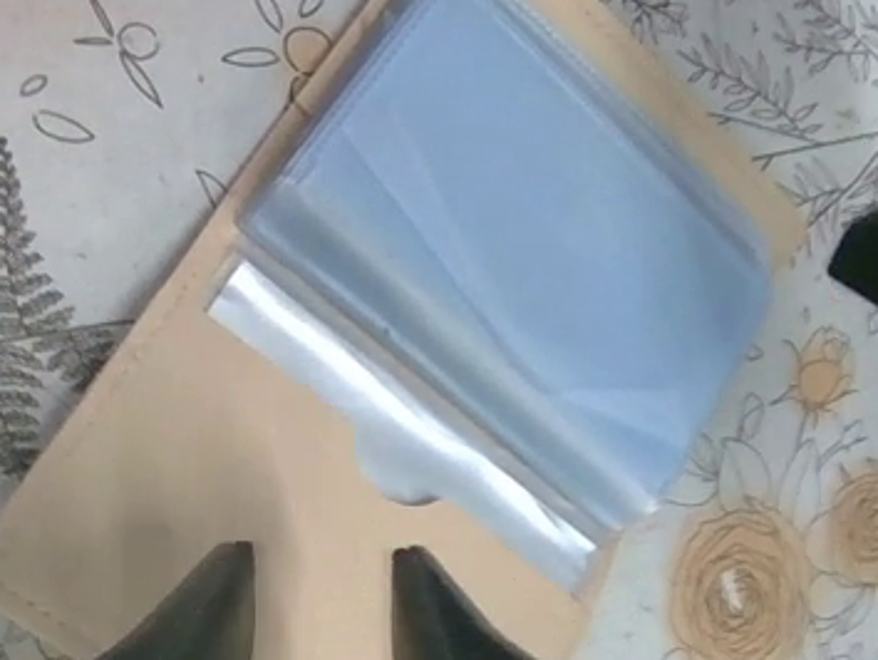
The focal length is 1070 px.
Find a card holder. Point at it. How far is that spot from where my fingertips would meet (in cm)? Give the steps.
Where the fingertips would meet: pixel (324, 567), depth ≈ 14.9 cm
Card holder: pixel (499, 279), depth ≈ 20.7 cm
Ahead = object depth − fingertip depth = 20.7 − 14.9 = 5.8 cm
Right of the fingertips ≈ 3.3 cm
Down from the fingertips ≈ -4.9 cm
Straight-line distance = √(ahead² + right² + down²) = √(5.8² + 3.3² + (-4.9)²) = 8.3 cm
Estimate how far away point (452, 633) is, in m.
0.107
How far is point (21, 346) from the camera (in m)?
0.177
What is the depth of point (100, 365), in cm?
18.2
